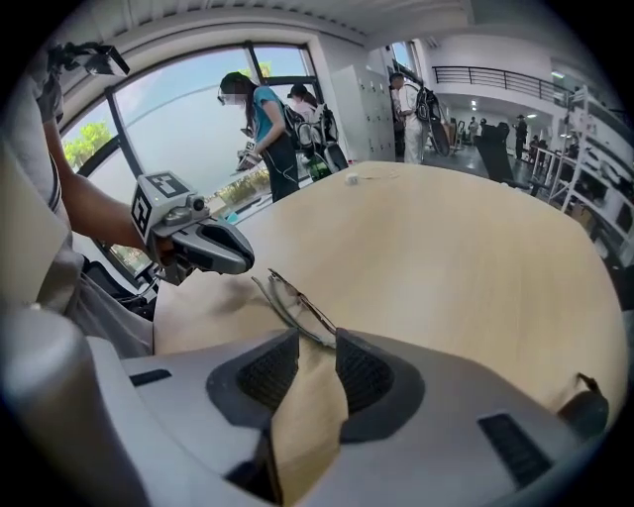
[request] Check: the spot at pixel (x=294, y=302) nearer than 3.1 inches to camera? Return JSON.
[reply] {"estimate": false}
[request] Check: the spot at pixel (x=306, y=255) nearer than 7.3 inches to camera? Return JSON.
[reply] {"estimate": false}
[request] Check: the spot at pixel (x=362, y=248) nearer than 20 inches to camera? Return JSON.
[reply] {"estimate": true}
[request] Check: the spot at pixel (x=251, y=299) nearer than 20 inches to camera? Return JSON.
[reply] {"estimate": true}
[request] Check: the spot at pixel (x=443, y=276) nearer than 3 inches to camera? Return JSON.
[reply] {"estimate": false}
